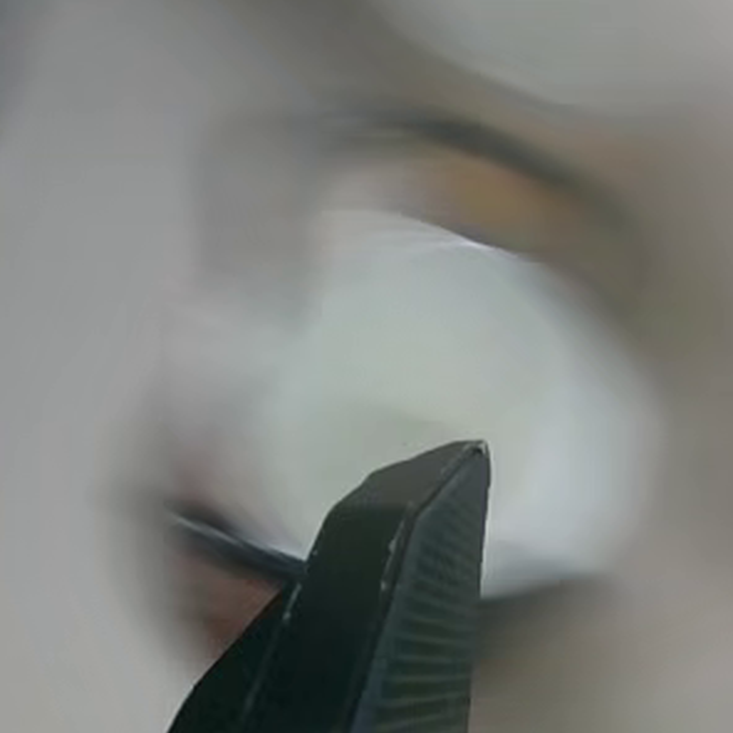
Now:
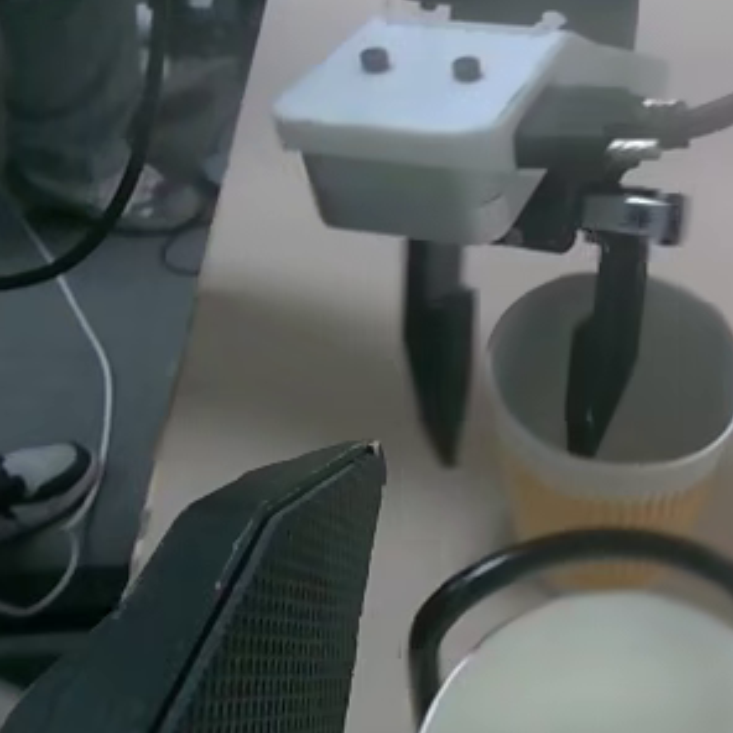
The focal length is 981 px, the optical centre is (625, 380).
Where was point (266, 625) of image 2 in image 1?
on the gripper
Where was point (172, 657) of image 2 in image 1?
on the gripper
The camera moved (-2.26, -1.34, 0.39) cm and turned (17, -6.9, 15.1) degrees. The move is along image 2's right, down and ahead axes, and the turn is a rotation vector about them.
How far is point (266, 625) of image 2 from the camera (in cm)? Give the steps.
Match in image 1: it moves with the camera, so can't triangulate
Depth ≈ 7.1 cm
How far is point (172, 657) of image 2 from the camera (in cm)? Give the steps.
Match in image 1: it moves with the camera, so can't triangulate
Depth ≈ 6.2 cm
